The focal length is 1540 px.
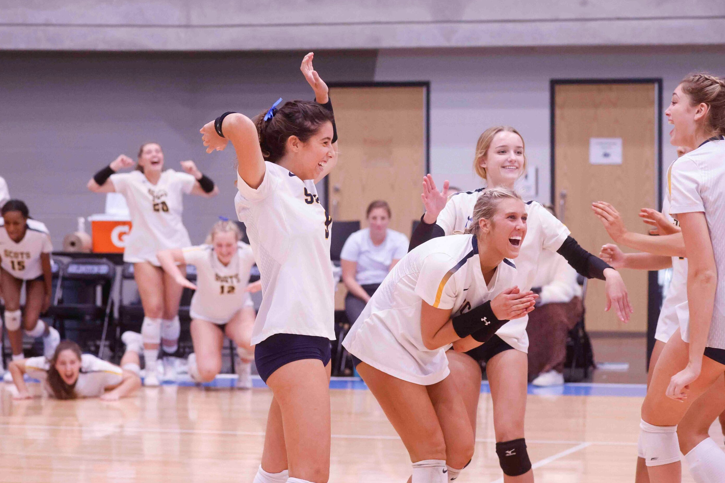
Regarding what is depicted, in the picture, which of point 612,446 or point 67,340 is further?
point 67,340

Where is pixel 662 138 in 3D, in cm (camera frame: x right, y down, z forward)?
(355, -123, 1820)

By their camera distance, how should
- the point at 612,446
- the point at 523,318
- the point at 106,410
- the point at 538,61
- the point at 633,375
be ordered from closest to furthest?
the point at 523,318 < the point at 612,446 < the point at 106,410 < the point at 633,375 < the point at 538,61

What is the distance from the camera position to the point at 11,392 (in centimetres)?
1216

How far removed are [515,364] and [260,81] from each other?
45.8 feet

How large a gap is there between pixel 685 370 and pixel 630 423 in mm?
5568

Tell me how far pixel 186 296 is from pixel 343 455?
6941 mm

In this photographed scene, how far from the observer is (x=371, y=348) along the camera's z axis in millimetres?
5133

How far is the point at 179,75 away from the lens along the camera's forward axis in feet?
63.3

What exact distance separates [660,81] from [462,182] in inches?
104

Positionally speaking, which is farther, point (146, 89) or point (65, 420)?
point (146, 89)

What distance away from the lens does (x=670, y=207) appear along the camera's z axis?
452 centimetres

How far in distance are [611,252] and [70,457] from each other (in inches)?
151

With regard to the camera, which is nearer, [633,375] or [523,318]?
[523,318]

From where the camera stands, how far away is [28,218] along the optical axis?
14260mm

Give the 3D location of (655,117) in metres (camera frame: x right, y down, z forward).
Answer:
(3.49, -1.48, 18.26)

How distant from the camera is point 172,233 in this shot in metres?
13.0

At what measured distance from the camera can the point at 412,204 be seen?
18.9 meters

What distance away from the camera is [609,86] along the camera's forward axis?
60.5 feet

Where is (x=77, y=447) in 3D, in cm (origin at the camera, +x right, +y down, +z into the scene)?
(-159, 115, 857)

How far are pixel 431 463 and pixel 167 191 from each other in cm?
837

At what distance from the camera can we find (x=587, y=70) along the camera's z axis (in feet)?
60.5

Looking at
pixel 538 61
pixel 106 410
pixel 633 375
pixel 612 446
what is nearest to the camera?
pixel 612 446
